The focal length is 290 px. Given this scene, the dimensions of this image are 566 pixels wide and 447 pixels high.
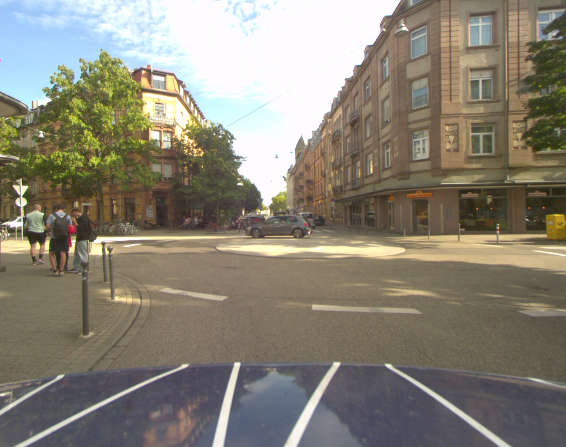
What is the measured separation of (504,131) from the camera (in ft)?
68.5

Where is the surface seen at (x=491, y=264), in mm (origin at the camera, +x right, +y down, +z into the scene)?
(6050, 1216, 9907)

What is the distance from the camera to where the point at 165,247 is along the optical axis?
46.2 feet

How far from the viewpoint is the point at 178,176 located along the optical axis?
3078 centimetres

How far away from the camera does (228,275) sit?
767 centimetres

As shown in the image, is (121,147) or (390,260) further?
(121,147)

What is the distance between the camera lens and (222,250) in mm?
12246

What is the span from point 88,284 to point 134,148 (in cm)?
2258

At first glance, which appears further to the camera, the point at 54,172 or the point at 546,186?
the point at 54,172

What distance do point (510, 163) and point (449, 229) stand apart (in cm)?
547

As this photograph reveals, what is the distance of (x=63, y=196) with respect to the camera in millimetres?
34873

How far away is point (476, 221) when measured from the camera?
2408cm

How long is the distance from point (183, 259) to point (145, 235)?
15.4 metres

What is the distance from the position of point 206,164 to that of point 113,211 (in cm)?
1570

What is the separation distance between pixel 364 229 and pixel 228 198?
42.4 feet

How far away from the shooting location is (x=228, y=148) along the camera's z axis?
26.2 metres

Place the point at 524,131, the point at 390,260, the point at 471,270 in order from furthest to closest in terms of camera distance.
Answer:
the point at 524,131 → the point at 390,260 → the point at 471,270

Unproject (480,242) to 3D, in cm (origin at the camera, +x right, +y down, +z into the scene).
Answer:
(992, 94, 1707)

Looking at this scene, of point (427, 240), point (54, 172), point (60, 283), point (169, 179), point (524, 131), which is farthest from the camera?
point (169, 179)

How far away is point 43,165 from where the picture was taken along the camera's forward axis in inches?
848

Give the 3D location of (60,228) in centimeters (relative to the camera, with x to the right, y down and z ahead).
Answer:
(-528, 12, 619)

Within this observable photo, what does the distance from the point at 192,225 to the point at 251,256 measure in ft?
66.1

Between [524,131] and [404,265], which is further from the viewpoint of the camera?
[524,131]
